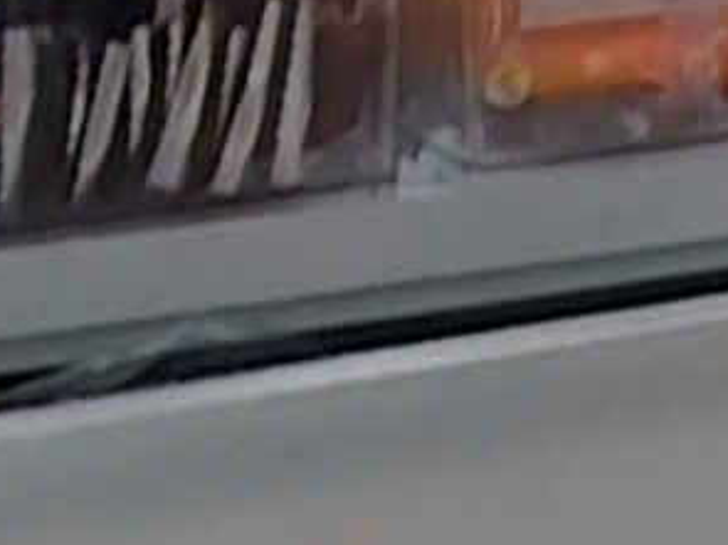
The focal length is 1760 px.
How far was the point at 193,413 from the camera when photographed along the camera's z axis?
1.586 ft

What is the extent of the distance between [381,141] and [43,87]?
12.0 centimetres

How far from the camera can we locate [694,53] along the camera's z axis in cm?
58.3

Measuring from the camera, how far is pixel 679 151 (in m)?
0.584

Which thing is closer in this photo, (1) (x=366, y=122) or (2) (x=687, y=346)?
(2) (x=687, y=346)

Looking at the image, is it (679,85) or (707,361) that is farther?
(679,85)

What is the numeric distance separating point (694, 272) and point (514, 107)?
3.28 inches

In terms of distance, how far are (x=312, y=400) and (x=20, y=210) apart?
0.114 m

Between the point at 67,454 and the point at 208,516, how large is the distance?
5.0cm

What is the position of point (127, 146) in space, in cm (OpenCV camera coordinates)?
(-7.3, -3.8, 53.8)

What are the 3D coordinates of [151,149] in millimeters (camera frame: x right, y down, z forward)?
(-65, -38, 542)

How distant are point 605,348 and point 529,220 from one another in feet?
0.225

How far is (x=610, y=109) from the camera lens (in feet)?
1.868

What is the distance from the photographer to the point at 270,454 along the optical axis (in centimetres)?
50.0

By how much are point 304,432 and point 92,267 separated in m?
0.093

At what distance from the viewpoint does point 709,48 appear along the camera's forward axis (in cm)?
58.2

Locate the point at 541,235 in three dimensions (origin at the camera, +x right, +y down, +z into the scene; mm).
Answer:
(57, -12, 569)

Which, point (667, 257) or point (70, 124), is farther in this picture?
point (667, 257)

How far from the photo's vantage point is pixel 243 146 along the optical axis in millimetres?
547

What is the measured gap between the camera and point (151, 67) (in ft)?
1.745

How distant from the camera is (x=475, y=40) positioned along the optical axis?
0.585 m
